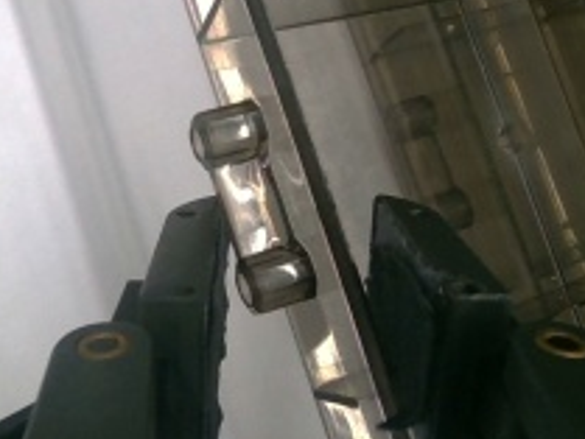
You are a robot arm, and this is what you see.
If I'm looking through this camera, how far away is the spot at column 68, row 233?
Approx. 0.140 m.
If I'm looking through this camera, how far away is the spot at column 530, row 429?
Approx. 0.063 m.
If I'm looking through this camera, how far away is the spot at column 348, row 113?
Approx. 0.172 m.
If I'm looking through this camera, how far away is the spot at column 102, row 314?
Approx. 0.140 m.
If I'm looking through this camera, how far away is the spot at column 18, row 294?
Approx. 0.134 m.
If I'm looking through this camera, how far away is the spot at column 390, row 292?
Approx. 0.088 m.
